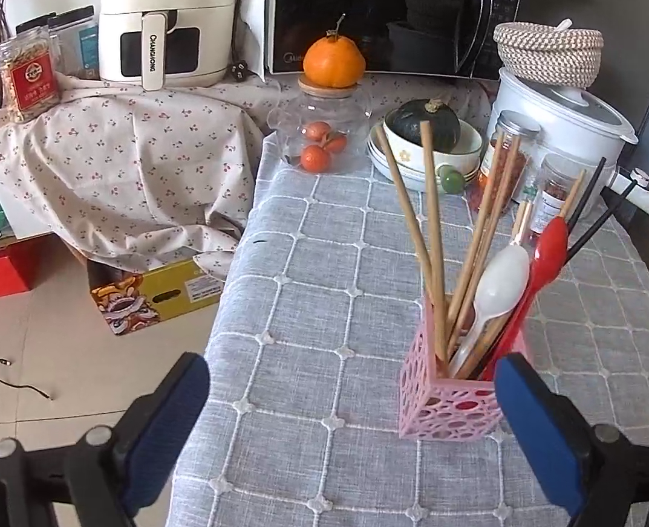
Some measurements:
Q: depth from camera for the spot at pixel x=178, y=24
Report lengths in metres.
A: The depth is 0.445 metres.
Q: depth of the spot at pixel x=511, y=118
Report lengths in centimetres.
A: Its depth is about 40.4 centimetres.
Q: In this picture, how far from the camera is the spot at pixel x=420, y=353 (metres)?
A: Somewhere near 0.258 metres.
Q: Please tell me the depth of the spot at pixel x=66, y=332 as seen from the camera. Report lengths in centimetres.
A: Estimated at 65.8 centimetres.
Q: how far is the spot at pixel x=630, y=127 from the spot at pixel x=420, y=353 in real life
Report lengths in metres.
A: Best guess: 0.498 metres.
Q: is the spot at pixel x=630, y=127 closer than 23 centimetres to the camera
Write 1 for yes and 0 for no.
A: 0
